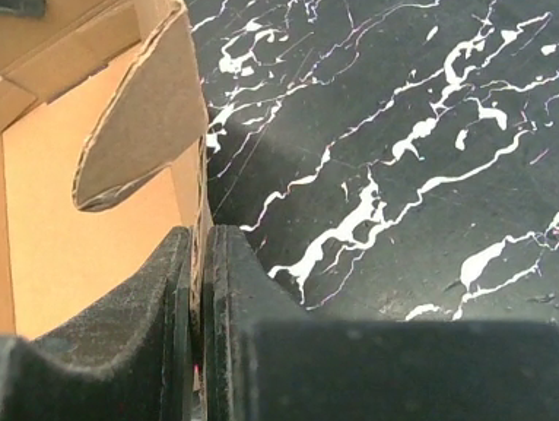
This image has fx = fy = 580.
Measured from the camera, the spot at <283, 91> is thirteen inches away.
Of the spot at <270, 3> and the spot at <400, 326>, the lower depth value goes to the spot at <400, 326>.
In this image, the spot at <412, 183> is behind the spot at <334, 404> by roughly ten inches.
